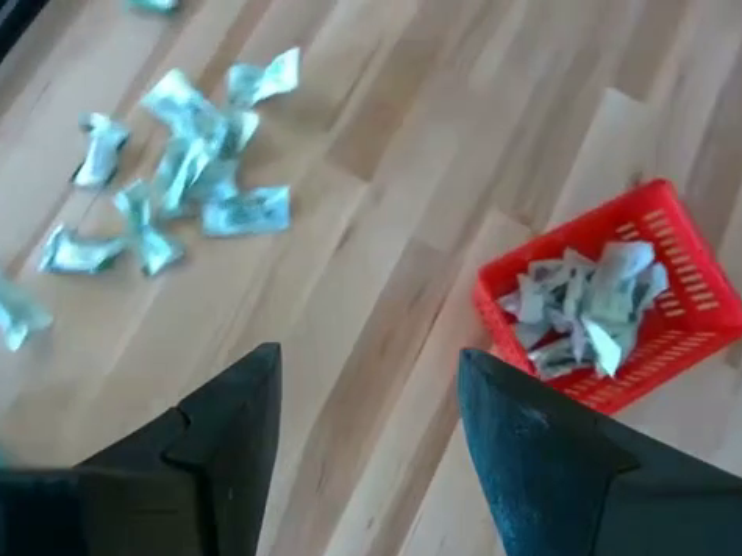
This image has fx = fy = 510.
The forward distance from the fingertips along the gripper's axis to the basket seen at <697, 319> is 0.226 m.
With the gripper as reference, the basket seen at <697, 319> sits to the right.
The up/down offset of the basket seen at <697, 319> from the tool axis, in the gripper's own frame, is 0.087 m down.
